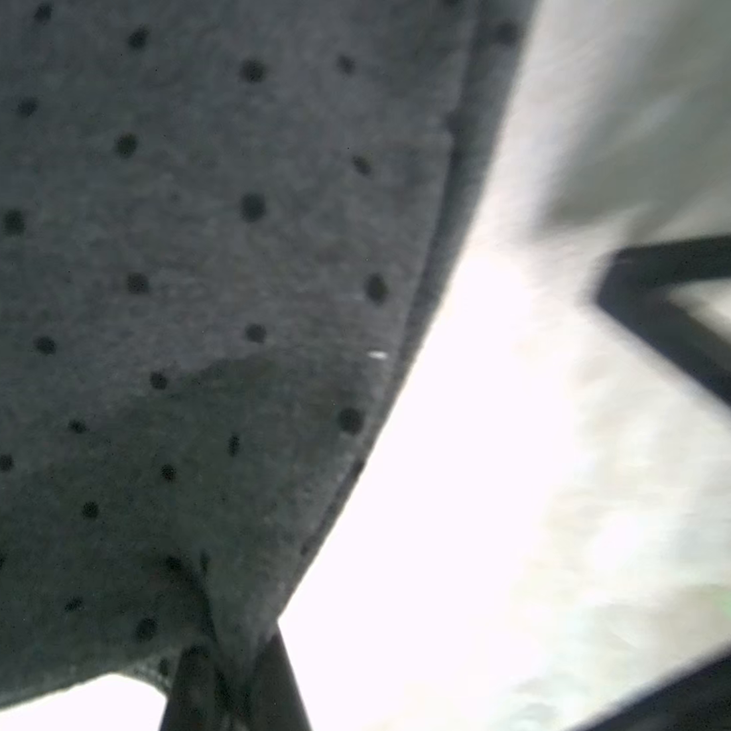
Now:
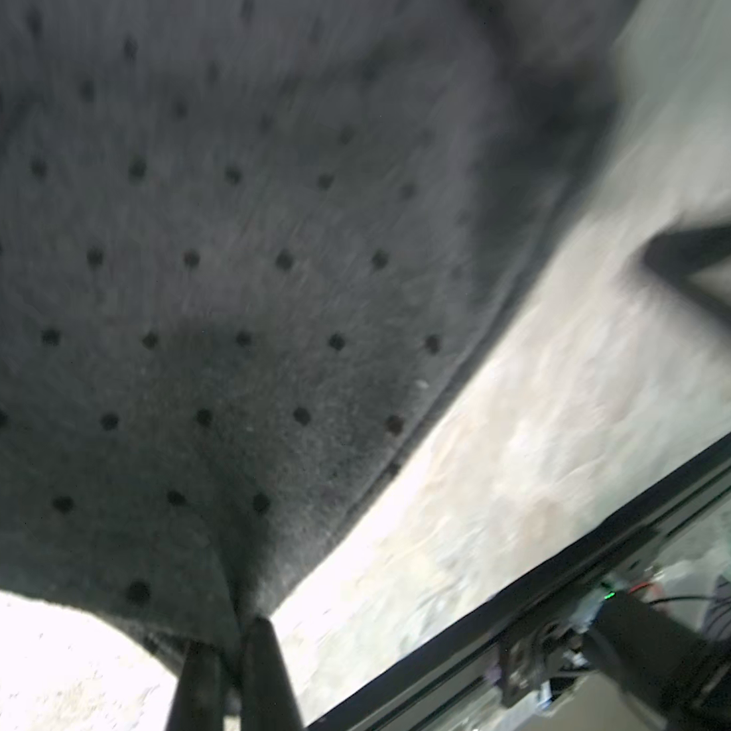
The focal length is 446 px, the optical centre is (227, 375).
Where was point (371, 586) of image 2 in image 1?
[406, 723]
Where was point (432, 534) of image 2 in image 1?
[487, 663]
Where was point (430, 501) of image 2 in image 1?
[470, 634]
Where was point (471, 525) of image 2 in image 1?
[552, 641]
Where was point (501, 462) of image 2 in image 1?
[587, 569]
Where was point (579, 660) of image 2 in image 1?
out of view
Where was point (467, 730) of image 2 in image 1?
out of view
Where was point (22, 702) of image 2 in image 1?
out of view
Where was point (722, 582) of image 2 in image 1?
out of view
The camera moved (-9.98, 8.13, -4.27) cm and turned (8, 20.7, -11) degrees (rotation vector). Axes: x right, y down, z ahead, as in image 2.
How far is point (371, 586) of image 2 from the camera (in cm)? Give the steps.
In image 1: (406, 723)
Lens distortion: small, but non-square pixels can throw off triangulation
Depth by eye ≈ 23.7 cm
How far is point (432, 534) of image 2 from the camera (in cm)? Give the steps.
In image 1: (487, 663)
Lens distortion: small, but non-square pixels can throw off triangulation
Depth by eye ≈ 25.0 cm
